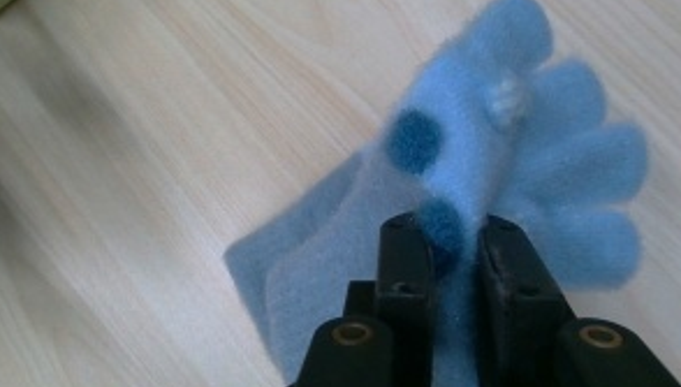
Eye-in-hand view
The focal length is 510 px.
- How far apart, point to point, are the surface at column 383, row 17 and the surface at column 327, row 133 (m)? Tell me briefly.
- Looks like 0.056 metres.
- If I'm looking through this camera, how far away is the surface at column 75, row 119 (m)? Answer in a sentence.
- It's roughly 0.244 metres from the lens.
- What's the camera depth reading for the surface at column 216, row 191 (m)? Tell me briefly.
- Looks like 0.220 metres.
- Tell me the distance from the camera to the surface at column 253, row 239. Use m. Tell me briefly.
- Looks like 0.208 metres.
